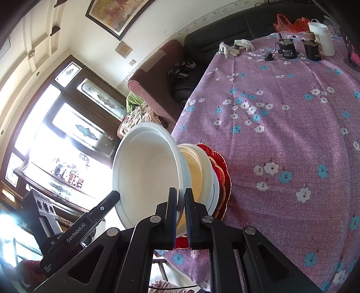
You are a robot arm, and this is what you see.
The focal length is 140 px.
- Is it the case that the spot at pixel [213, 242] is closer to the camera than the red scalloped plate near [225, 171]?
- yes
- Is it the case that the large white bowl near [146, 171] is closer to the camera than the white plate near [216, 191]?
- no
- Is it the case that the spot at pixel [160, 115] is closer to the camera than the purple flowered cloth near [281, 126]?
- no
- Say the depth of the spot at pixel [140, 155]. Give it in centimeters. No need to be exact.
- about 20 cm
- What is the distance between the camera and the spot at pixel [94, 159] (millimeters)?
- about 2647 mm
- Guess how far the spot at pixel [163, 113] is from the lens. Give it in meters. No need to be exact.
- about 1.47 m
